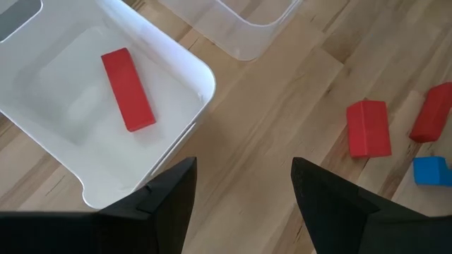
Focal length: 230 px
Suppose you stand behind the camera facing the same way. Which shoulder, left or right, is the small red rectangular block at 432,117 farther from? left
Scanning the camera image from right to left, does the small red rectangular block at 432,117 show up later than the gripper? no
